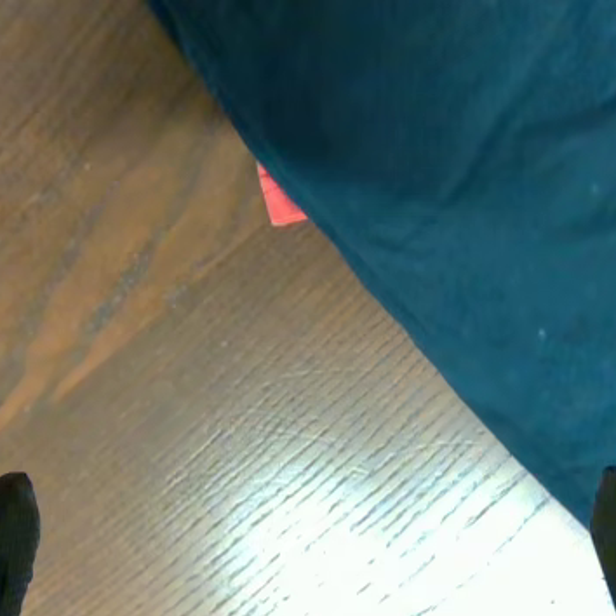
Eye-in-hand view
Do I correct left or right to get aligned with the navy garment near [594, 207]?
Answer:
Right
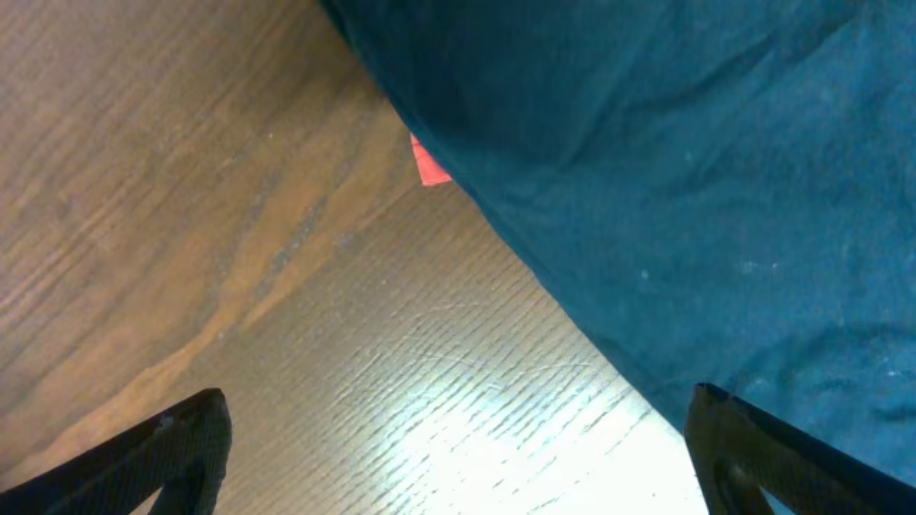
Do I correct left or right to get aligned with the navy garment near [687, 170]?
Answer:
Right
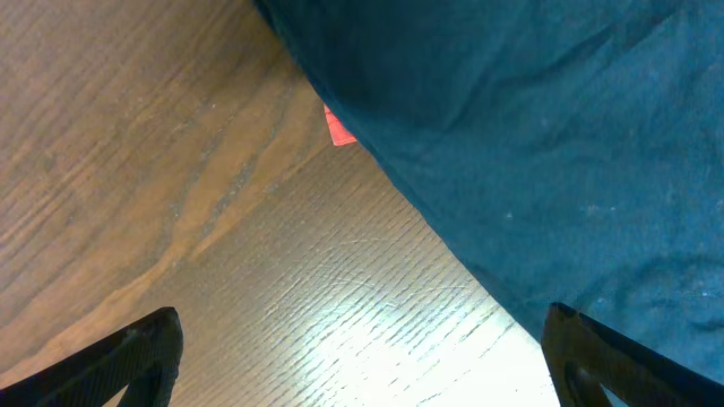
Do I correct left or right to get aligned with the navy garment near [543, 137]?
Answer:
Right
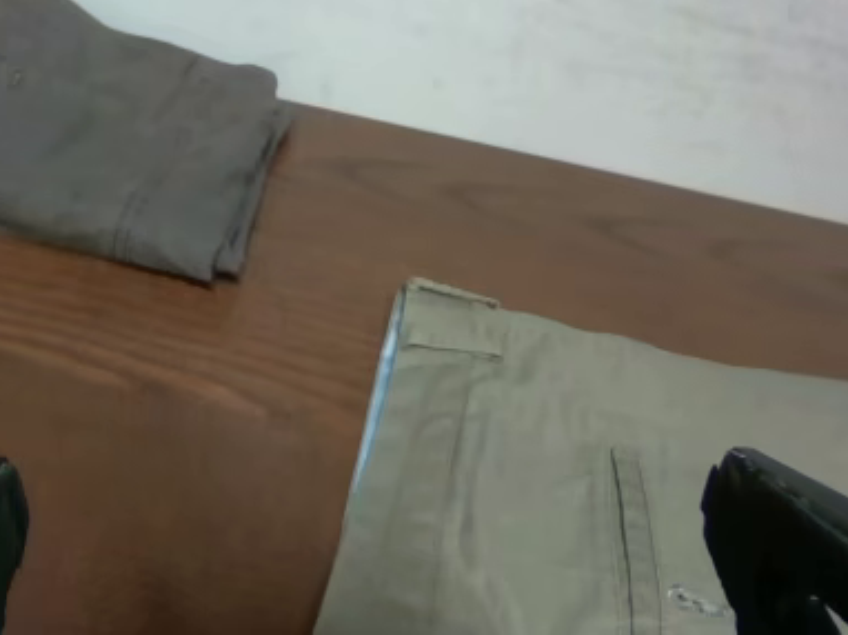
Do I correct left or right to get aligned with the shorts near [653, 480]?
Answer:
Right
